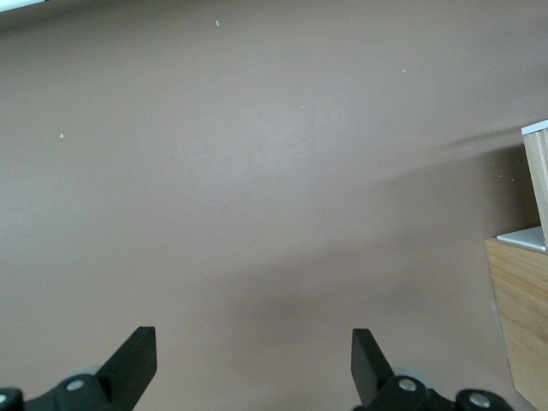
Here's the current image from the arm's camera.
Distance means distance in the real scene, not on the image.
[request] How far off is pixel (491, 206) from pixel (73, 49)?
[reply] Approximately 71.7cm
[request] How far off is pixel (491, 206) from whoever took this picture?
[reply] Approximately 51.8cm
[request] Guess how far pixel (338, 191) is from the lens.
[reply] Approximately 52.8cm
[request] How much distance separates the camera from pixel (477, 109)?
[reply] Approximately 50.9cm
